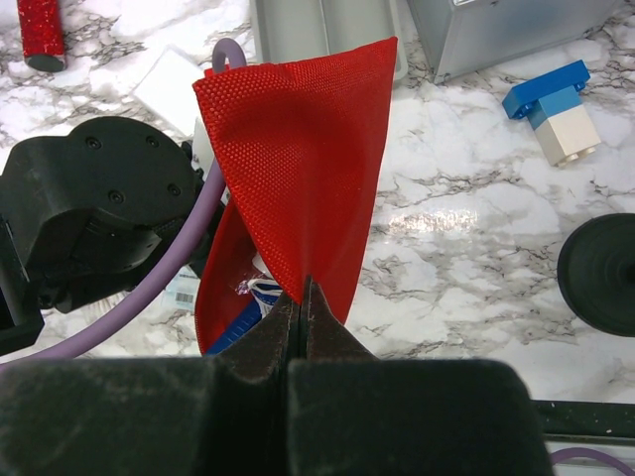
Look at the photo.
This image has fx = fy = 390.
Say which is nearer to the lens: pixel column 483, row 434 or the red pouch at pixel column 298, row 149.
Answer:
Pretty sure it's pixel column 483, row 434.
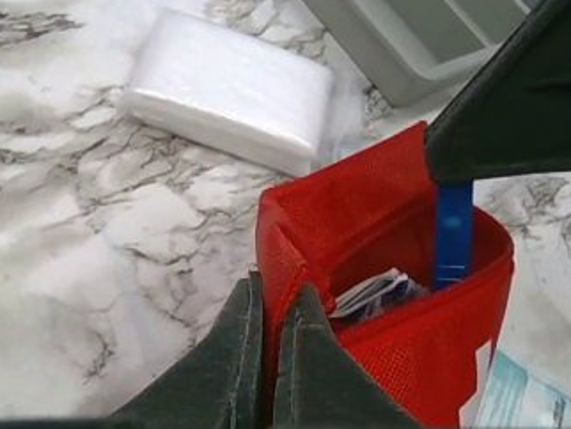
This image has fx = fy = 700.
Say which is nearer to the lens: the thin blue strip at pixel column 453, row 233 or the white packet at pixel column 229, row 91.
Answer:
Pretty sure it's the thin blue strip.
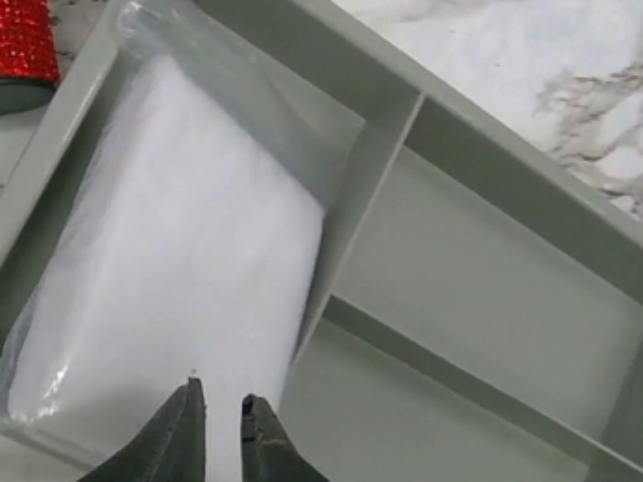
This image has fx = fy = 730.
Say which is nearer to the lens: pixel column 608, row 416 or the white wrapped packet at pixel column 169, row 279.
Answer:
Pretty sure it's the white wrapped packet at pixel column 169, row 279.
